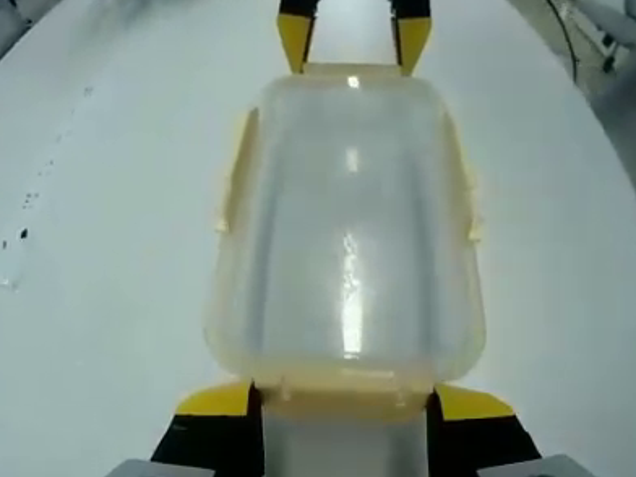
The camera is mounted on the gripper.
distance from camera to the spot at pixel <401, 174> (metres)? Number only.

0.232

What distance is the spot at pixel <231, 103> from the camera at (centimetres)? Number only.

29.4

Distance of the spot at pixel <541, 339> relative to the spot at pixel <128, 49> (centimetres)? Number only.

56.5

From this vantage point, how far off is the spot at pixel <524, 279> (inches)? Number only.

7.8

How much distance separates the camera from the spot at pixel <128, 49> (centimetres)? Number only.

37.9

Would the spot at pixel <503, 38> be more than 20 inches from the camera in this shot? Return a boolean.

false

